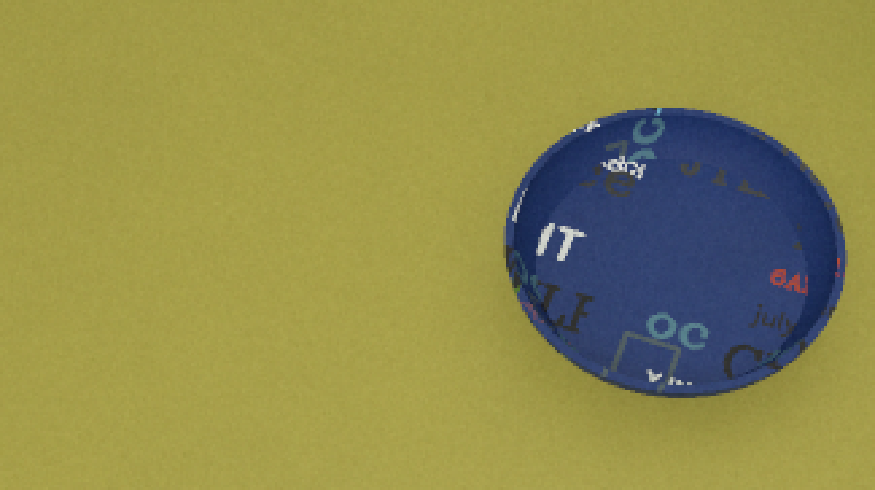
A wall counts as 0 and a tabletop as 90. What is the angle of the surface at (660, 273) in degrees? 90
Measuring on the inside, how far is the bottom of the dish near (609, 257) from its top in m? 0.010
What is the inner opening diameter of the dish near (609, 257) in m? 0.067
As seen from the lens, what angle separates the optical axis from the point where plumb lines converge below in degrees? 34
